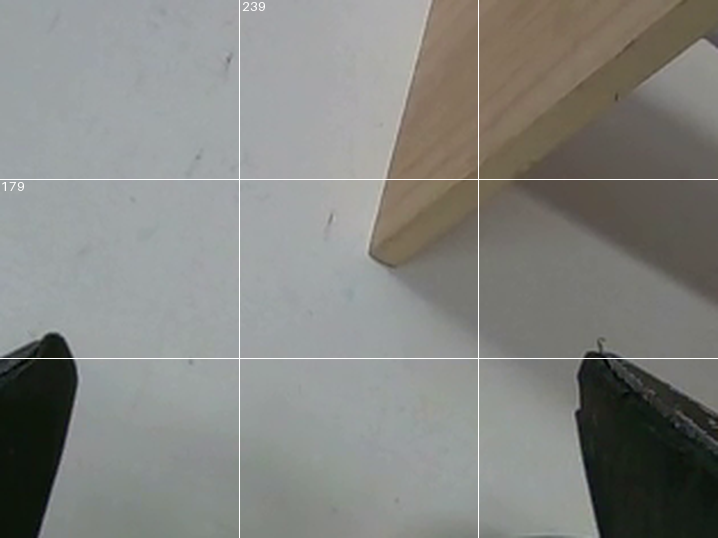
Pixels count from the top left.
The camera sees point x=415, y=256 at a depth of 415 mm.
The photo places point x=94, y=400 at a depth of 314 mm.
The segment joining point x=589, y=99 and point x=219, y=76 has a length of 174 mm.
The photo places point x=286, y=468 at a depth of 340 mm.
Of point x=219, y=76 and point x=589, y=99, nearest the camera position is point x=589, y=99.
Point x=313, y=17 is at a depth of 443 mm.
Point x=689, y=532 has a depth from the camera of 99 mm.
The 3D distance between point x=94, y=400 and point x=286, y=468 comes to 76 mm.
